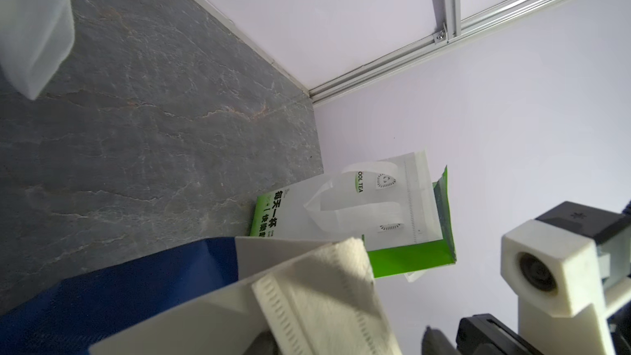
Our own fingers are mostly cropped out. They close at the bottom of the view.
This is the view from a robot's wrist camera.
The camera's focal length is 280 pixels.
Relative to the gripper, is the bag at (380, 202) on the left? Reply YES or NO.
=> NO
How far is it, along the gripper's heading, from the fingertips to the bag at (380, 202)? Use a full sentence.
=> Ignoring sideways offset, the bag at (380, 202) is ahead of the fingertips along the gripper's axis by 8.8 inches.
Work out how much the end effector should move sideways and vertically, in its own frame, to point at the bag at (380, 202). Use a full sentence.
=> To center the bag at (380, 202) on the tool axis, the gripper moves 1.7 inches right and 2.8 inches down.
